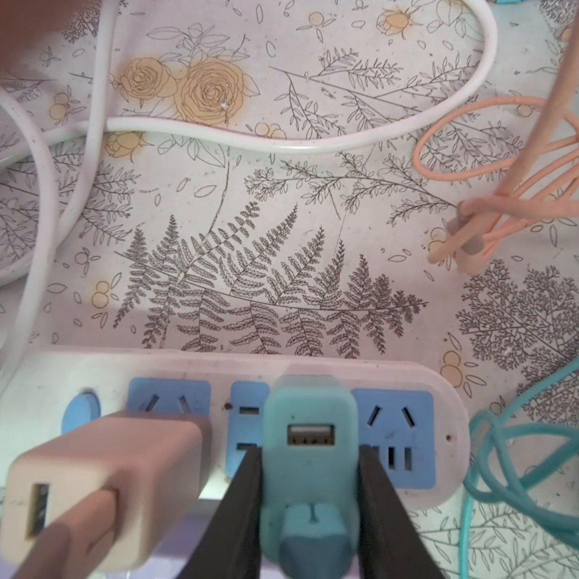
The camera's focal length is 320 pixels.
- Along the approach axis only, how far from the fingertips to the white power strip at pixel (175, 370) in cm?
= 4.4
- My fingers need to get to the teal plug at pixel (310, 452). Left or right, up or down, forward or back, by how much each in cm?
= right 0.1, up 1.3, back 0.5
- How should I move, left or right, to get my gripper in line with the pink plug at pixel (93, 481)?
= left
